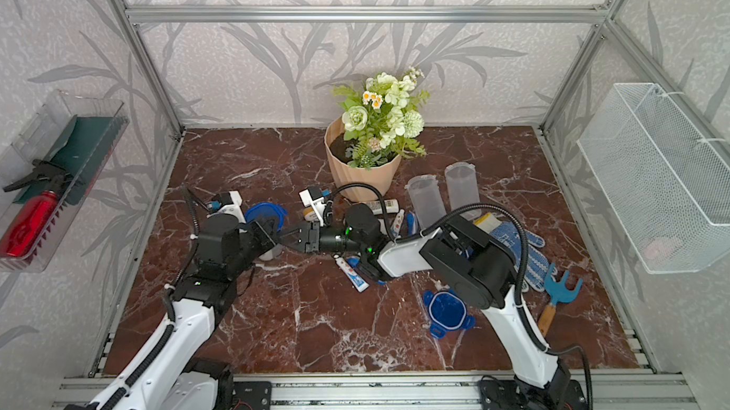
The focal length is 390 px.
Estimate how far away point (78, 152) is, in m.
0.73
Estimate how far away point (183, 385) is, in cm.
60.6
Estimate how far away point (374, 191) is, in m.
0.89
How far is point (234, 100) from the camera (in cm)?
120.1
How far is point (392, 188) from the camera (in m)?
1.07
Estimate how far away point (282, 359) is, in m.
0.81
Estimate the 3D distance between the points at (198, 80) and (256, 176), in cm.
33.3
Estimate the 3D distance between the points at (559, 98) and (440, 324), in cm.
76.9
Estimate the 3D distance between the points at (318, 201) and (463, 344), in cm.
43.4
